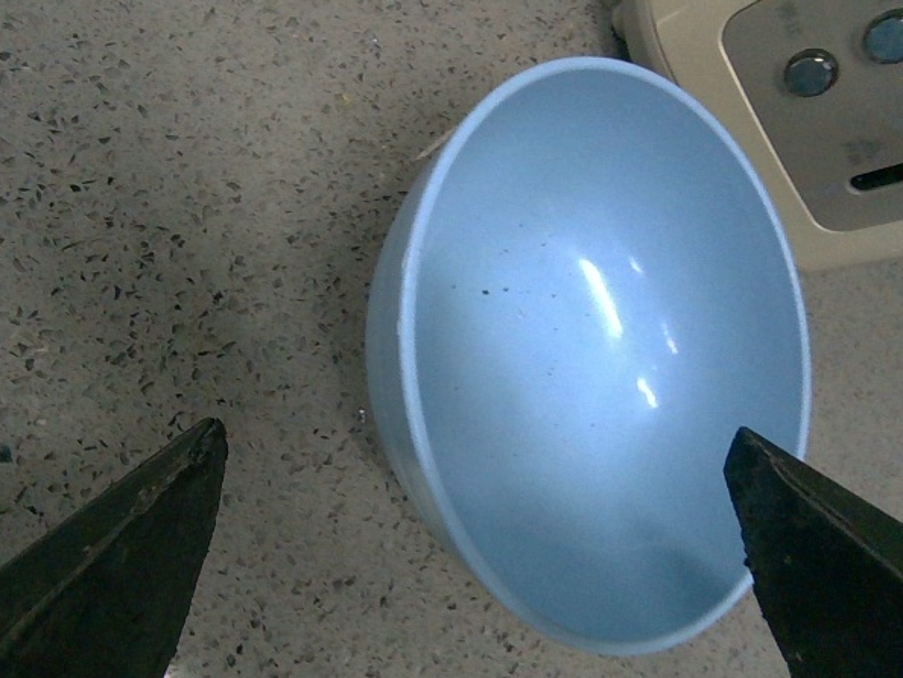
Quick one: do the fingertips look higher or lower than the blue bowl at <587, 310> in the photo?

Lower.

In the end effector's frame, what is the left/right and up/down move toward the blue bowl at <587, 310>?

45 mm to the right and 25 mm down.

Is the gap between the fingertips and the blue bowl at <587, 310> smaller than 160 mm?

Yes.

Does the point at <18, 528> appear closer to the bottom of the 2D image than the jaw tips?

Yes.

